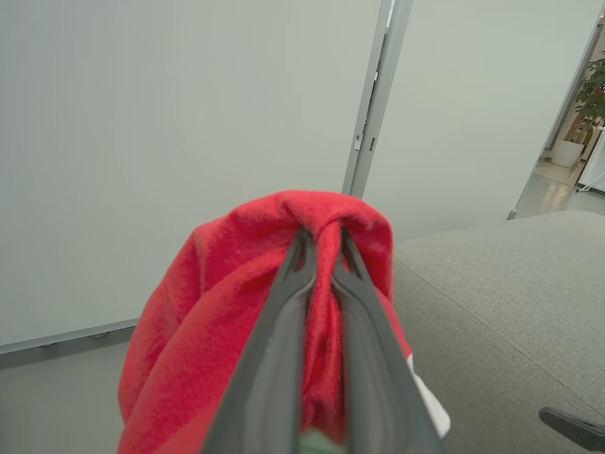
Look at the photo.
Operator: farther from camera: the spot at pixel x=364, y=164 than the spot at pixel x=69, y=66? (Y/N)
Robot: Y
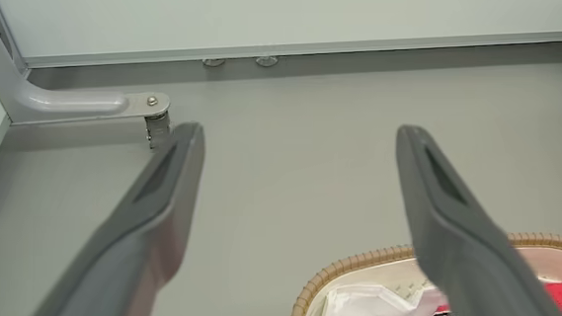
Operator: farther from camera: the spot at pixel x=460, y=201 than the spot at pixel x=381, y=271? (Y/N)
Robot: N
